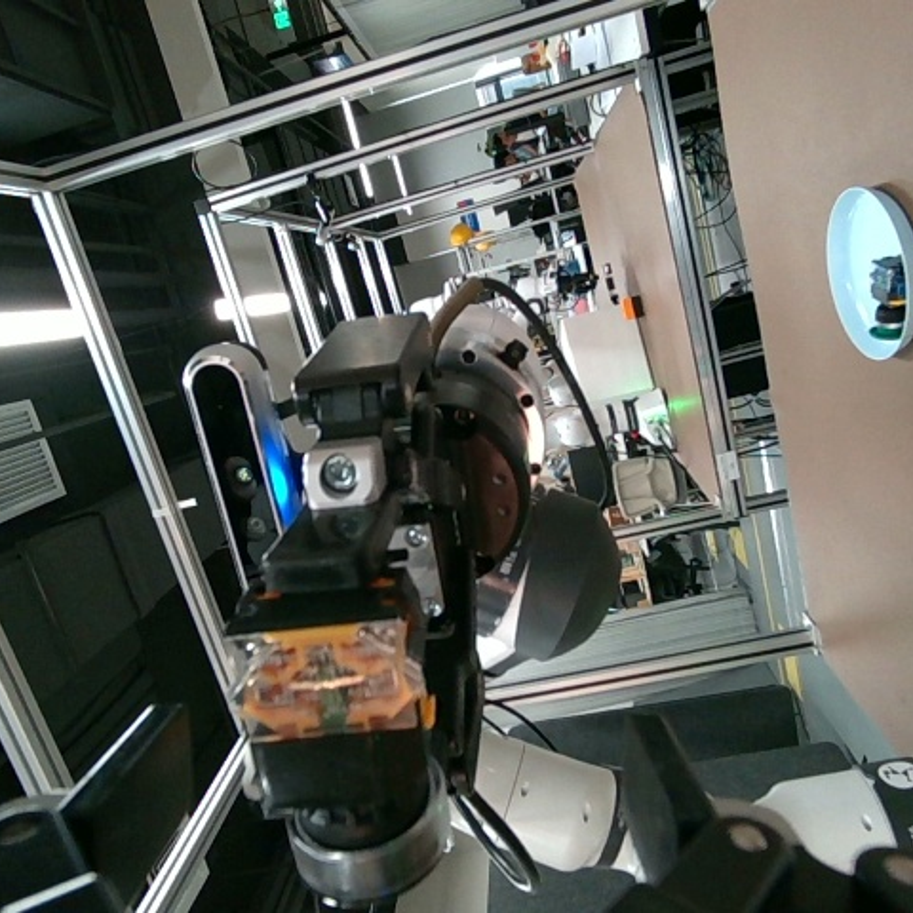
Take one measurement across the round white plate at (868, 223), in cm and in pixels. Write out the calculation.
Physical size ~ 17.4 cm
Edge pixels: (867, 189), (884, 358)
Size in the image = sqrt((884 - 867)**2 + (358 - 189)**2) = 170 px
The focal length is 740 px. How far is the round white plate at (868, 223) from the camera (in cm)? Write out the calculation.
Depth = focal length * physical size / size in the image = 740 * 17.4 / 170 = 75.7 cm
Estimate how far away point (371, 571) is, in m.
0.149
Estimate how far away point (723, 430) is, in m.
1.901
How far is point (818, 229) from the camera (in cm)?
91.4
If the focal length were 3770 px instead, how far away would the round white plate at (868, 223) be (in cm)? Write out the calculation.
Depth = focal length * physical size / size in the image = 3770 * 17.4 / 170 = 385.9 cm
